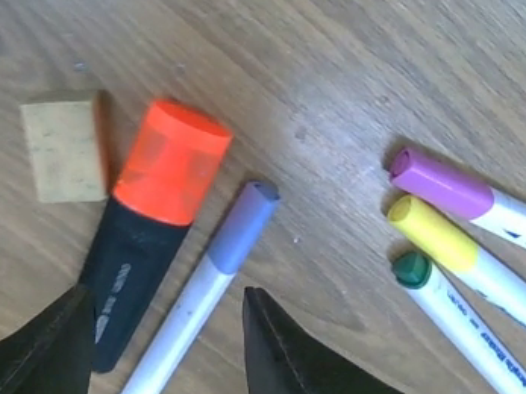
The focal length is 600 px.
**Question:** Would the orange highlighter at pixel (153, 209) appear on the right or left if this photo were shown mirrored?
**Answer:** Right

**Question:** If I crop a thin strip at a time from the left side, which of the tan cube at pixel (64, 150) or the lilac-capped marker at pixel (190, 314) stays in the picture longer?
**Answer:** The lilac-capped marker

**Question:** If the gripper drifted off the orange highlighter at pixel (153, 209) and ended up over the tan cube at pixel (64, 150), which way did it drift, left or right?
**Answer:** Left

